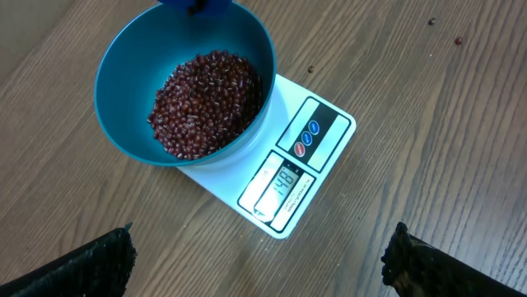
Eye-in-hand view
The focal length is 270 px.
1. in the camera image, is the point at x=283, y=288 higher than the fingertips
No.
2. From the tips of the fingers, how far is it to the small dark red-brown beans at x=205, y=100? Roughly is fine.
My estimate: 8 inches.
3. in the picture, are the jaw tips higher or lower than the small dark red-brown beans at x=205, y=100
The jaw tips are lower in the picture.
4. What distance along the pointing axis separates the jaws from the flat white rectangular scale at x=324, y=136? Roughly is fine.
Close to 8 inches.
